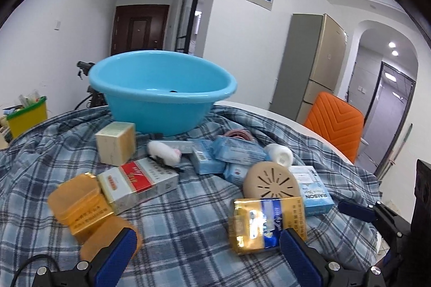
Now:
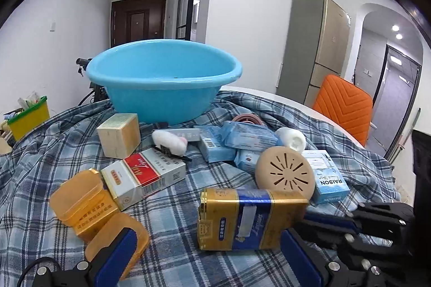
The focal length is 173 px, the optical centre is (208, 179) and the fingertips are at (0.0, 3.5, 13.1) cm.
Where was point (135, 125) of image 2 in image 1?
[132, 134]
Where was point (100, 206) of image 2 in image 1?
[96, 208]
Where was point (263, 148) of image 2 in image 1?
[251, 163]
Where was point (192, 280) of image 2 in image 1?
[181, 282]
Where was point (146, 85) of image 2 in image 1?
[144, 96]
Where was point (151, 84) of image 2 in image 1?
[148, 95]
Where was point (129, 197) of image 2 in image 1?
[124, 202]
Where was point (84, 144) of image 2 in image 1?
[81, 148]
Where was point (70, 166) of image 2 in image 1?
[67, 169]
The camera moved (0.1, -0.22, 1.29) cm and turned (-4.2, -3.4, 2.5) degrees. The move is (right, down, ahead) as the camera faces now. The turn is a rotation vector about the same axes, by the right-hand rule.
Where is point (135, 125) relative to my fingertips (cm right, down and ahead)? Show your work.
Match in image 1: (132, 134)
Lens distortion: too large to triangulate
Depth by eye ≈ 22.9 cm
Right of the camera ≈ -10.8 cm
Down from the camera ≈ -8.0 cm
From the fingertips = (right, down, depth) − fingertips = (-10.8, -8.0, 22.9) − (0.0, 3.5, 13.1) = (-10.8, -11.5, 9.8) cm
Between the fingers? no
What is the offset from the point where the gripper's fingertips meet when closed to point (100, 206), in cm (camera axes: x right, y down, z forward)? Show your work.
Match in image 1: (96, 208)
Lens distortion: too large to triangulate
Depth by eye ≈ 14.3 cm
Right of the camera ≈ -10.6 cm
Down from the camera ≈ 2.6 cm
From the fingertips = (right, down, depth) − fingertips = (-10.6, 2.6, 14.3) − (0.0, 3.5, 13.1) = (-10.6, -0.9, 1.2) cm
Between the fingers? no
